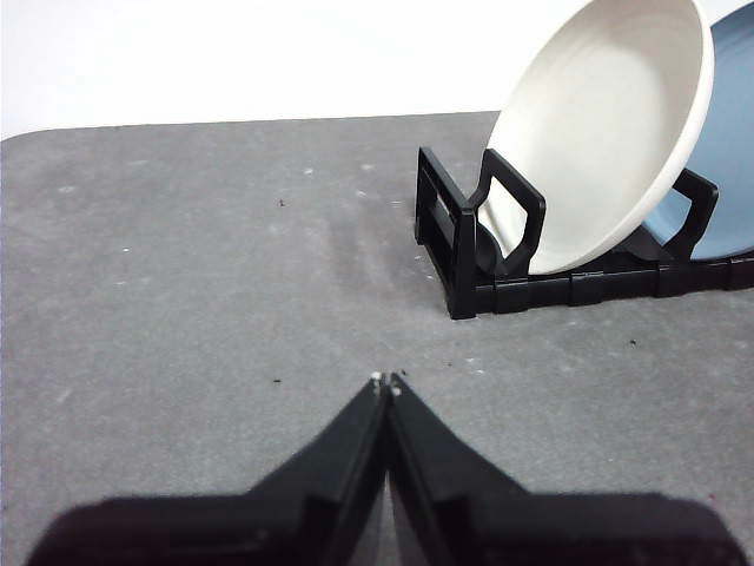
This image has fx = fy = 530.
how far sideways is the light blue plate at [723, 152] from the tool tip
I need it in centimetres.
Right: 24.9 cm.
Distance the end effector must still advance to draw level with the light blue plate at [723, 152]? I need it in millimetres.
290 mm.
